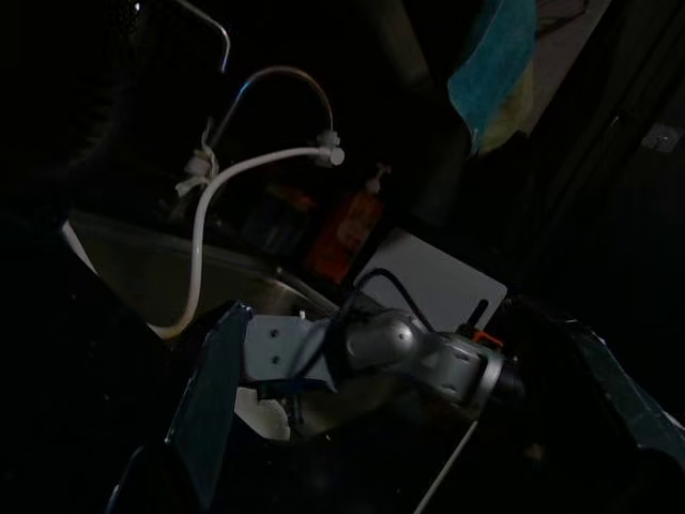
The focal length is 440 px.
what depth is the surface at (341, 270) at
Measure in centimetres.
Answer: approximately 89.5 centimetres
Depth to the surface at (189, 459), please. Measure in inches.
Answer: approximately 2.7 inches
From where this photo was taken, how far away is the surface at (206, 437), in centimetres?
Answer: approximately 7.6 centimetres
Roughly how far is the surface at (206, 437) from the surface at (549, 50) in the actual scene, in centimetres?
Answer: approximately 96.2 centimetres
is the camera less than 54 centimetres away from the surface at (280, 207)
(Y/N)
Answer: N
